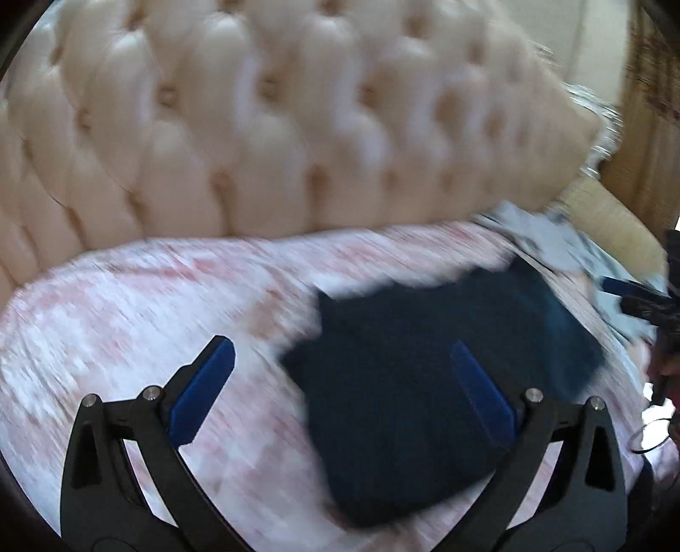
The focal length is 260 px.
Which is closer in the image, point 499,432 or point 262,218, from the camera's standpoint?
point 499,432

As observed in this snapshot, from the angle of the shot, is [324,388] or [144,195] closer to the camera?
[324,388]

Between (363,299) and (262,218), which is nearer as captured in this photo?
(363,299)

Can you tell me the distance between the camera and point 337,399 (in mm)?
197

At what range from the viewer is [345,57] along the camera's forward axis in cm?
27.8

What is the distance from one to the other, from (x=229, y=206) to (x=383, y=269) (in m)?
0.252

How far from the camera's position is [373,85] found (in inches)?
12.37

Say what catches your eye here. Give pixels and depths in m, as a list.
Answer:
- tufted headboard (255, 127): 0.308 m
- pink bedspread (127, 305): 0.231 m

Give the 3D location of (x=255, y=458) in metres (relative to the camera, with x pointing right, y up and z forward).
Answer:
(-0.065, -0.142, 0.154)

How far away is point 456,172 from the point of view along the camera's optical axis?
0.452m

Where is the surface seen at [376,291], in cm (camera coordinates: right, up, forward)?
(4.2, -2.3, 31.3)

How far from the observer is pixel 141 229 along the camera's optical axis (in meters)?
0.331

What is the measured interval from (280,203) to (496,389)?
0.382 metres

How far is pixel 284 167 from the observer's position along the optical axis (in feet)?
1.172

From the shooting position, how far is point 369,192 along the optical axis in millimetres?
426

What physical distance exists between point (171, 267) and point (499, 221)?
63.5 centimetres

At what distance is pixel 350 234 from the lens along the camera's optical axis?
44.9 centimetres

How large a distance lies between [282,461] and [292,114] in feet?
1.294
